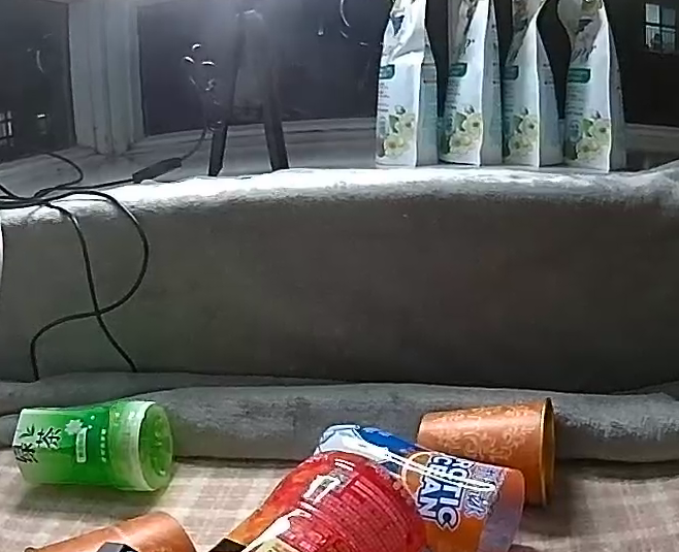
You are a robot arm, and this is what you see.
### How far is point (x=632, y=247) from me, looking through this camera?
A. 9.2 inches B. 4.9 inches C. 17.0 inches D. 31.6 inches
C

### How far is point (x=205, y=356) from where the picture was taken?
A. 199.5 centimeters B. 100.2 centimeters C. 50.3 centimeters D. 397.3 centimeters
C

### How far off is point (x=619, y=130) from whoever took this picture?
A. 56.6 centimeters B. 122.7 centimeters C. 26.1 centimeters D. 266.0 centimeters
A

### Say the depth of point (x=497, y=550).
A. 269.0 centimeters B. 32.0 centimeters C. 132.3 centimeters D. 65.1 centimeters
B

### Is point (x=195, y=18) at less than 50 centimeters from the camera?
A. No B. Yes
A

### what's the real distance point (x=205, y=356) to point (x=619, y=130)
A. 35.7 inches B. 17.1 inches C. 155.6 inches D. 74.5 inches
B

